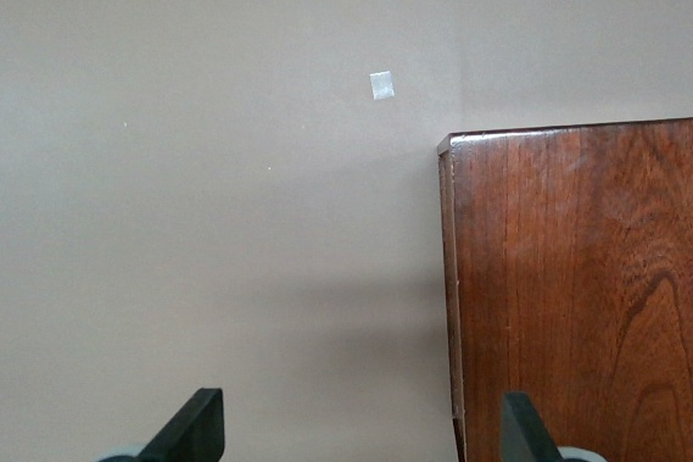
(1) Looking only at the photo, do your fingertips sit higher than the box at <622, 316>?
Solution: no
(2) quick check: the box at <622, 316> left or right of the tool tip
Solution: right
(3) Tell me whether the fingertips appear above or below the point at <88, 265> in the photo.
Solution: below
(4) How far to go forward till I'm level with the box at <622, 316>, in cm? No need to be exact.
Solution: 19
